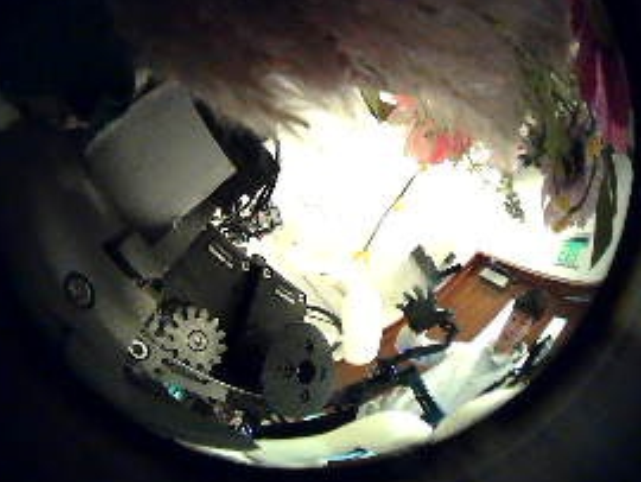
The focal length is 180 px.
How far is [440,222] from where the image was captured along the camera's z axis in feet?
4.511

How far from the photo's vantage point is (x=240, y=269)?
12.49 inches

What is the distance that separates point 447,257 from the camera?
58.74 inches

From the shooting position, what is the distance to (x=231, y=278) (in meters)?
0.299

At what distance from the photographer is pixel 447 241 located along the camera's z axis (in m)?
1.441

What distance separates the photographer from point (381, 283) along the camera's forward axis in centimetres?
151.9

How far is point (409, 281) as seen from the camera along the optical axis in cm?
153.6

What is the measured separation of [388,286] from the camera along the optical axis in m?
1.530

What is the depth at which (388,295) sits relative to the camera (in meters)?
1.565
